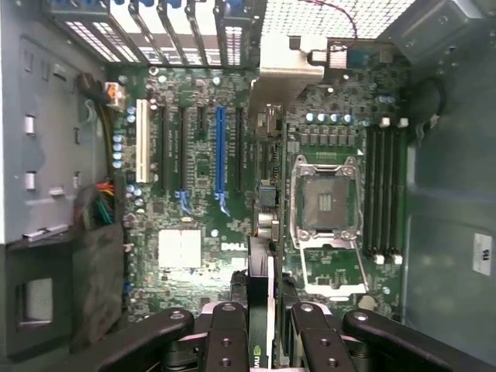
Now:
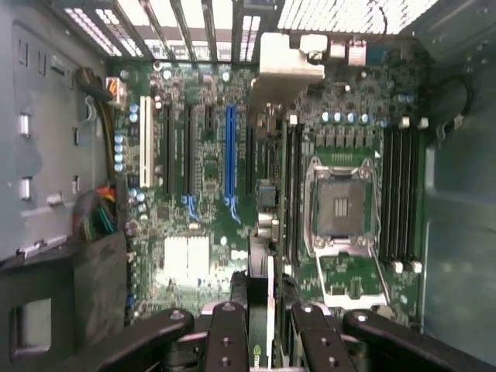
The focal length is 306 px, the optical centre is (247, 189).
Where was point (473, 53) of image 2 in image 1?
[444, 57]
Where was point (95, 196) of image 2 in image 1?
[95, 190]
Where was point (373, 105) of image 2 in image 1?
[356, 105]
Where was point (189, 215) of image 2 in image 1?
[182, 209]
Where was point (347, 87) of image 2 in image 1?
[330, 89]
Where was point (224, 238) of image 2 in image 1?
[215, 231]
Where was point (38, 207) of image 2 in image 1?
[41, 198]
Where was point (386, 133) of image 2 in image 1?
[368, 132]
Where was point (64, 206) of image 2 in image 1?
[66, 199]
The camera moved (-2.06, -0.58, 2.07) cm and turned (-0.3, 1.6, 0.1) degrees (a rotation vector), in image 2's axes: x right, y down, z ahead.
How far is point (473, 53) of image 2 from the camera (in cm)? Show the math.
Match in image 1: (444, 57)
Lens distortion: small
With the camera's turn undone = (444, 57) rotated by (0.3, -1.6, -0.1) degrees = (432, 57)
Disparity in x = 432 - 473 = -41 px
Pixels from centre = 432 - 247 = 185 px
Depth = (focal length · move right - pixels from centre · move ahead) / disparity = (306 · (-2.06) - 185 · 2.07) / (-41) = (-630.36 - 382.95) / (-41) = -1013.31 / (-41) = 24.7 cm
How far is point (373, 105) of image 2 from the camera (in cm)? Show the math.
Match in image 1: (356, 105)
Lens distortion: small
With the camera's turn undone = (356, 105) rotated by (0.3, -1.6, -0.1) degrees = (346, 104)
Disparity in x = 346 - 373 = -27 px
Pixels from centre = 346 - 247 = 99 px
Depth = (focal length · move right - pixels from centre · move ahead) / disparity = (306 · (-2.06) - 99 · 2.07) / (-27) = (-630.36 - 204.93) / (-27) = -835.29 / (-27) = 30.9 cm
